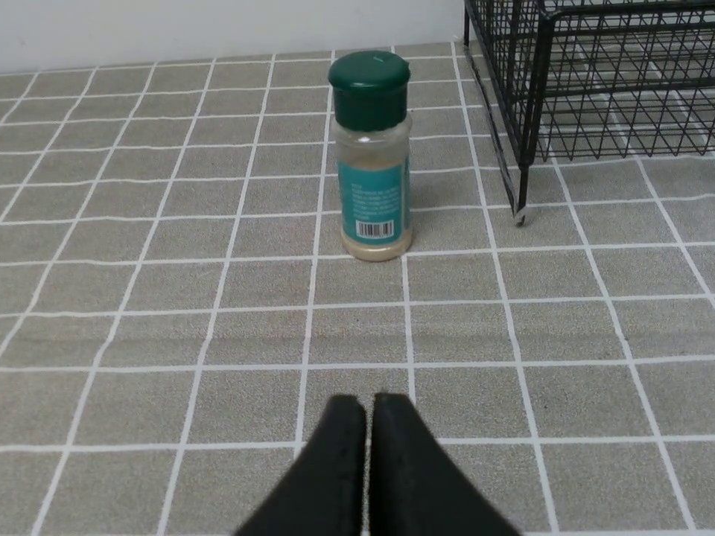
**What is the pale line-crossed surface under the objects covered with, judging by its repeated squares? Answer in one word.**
Tiles

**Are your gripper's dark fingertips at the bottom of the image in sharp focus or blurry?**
My gripper's dark fingertips look blurry.

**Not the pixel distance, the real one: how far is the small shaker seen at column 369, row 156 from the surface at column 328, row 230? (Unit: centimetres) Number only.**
9.3

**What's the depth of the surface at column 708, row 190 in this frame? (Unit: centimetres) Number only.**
43.3

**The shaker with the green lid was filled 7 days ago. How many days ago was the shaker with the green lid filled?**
The shaker with the green lid was filled 7 days ago.

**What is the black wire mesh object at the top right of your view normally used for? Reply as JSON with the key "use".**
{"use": "holding or storing items"}

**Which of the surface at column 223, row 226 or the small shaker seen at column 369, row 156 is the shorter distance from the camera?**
small shaker seen at column 369, row 156

